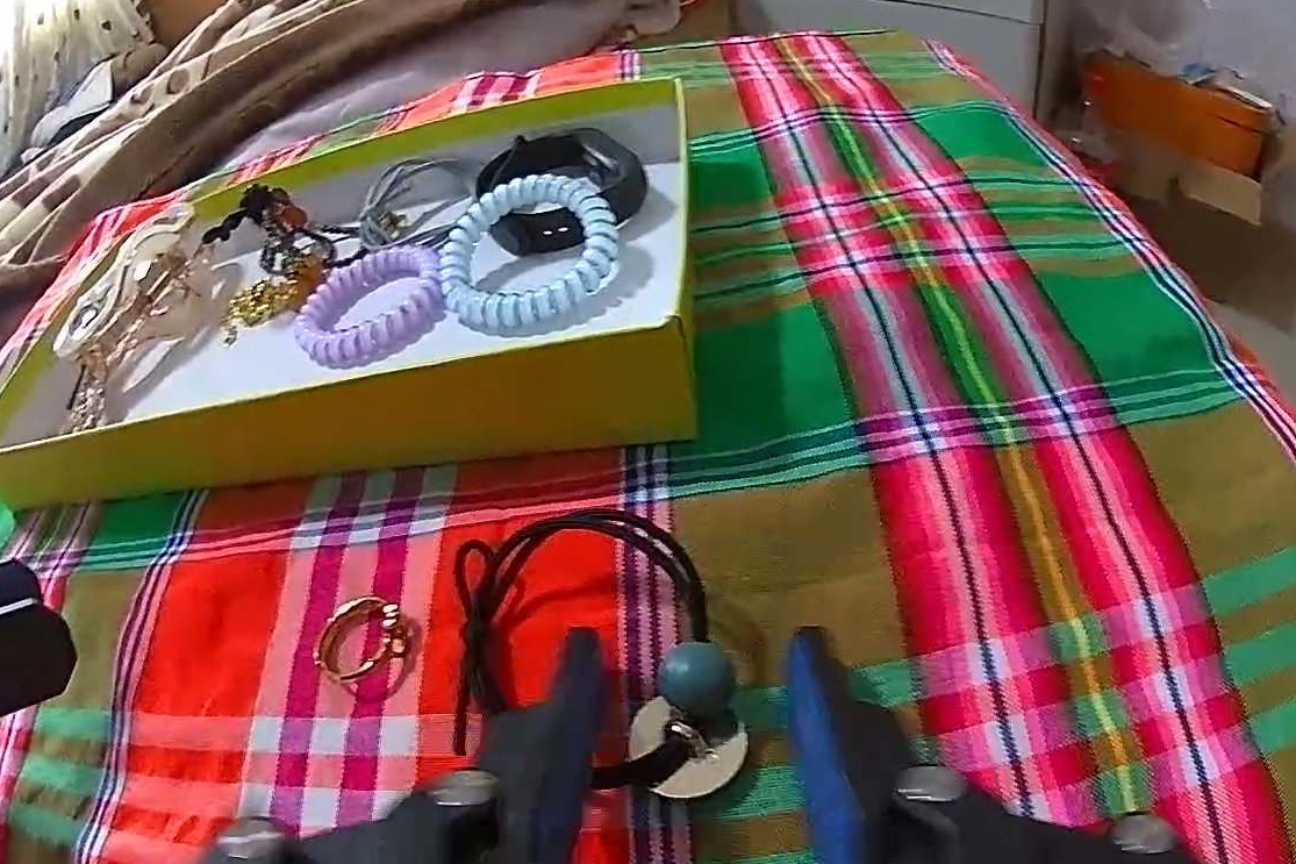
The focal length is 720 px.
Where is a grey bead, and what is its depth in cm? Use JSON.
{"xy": [696, 679], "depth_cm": 11.4}
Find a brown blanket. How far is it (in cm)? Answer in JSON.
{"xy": [135, 144], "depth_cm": 44.1}
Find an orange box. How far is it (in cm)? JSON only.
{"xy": [1201, 123], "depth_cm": 71.2}
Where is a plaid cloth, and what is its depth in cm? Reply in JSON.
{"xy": [987, 449], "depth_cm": 14.8}
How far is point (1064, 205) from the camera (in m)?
0.203
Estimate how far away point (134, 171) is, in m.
0.440
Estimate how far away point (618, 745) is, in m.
0.120
